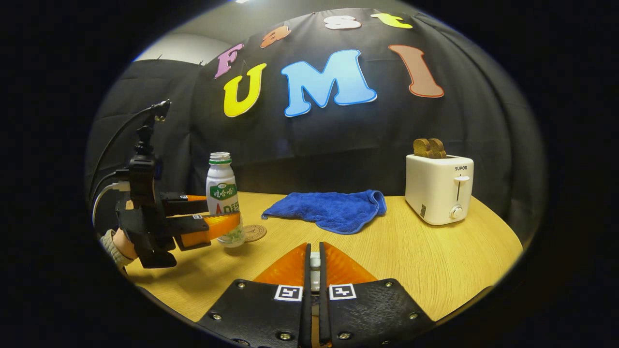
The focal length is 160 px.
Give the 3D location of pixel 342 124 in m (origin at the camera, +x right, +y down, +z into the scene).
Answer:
(0.118, -0.220, 0.518)

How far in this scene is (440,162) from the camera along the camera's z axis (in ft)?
0.736

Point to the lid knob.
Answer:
(314, 263)

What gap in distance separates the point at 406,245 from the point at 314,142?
1.602 feet

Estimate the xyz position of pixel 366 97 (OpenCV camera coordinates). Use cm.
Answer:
(20.4, -33.4, 46.1)

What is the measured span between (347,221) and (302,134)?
40.9cm

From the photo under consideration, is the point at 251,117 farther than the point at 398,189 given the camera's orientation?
Yes

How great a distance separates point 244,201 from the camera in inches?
25.52

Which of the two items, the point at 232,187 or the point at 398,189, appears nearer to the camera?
the point at 232,187

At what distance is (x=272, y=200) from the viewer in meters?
0.623

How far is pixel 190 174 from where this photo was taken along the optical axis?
709mm

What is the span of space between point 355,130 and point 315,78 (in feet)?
0.999

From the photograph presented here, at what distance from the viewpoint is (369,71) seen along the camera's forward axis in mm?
426

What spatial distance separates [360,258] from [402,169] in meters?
0.406

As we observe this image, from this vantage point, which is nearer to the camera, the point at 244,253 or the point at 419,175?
the point at 244,253

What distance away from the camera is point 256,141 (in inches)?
26.17

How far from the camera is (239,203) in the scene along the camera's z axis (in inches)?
24.41

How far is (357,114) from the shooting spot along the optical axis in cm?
49.0
